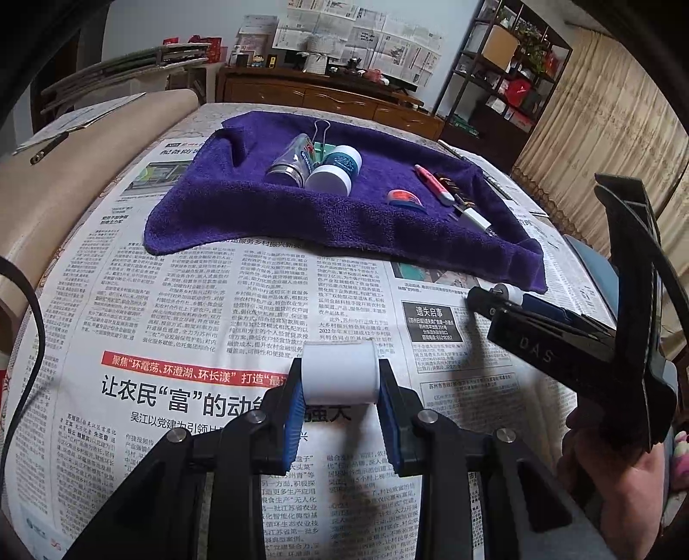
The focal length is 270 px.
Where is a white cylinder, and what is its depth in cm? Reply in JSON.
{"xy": [338, 372], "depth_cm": 10.3}
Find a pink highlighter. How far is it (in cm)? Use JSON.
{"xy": [434, 185], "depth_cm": 28.2}
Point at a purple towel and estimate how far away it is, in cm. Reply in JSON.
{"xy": [221, 199], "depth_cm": 15.0}
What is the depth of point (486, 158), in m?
2.09
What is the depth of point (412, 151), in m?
0.32
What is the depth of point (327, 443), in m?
0.11
